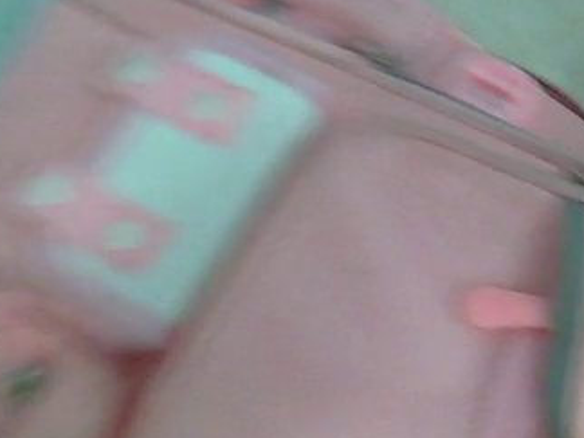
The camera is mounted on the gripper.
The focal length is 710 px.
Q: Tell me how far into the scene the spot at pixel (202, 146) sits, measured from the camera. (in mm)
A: It's 279 millimeters away.
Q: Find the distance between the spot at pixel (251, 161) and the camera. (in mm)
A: Approximately 275 millimeters.
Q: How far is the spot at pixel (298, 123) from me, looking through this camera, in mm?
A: Close to 280 millimeters.
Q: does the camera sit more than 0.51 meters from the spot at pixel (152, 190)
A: no
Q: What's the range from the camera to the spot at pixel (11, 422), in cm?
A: About 23.8 centimeters.
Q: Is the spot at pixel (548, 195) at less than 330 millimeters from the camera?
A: yes
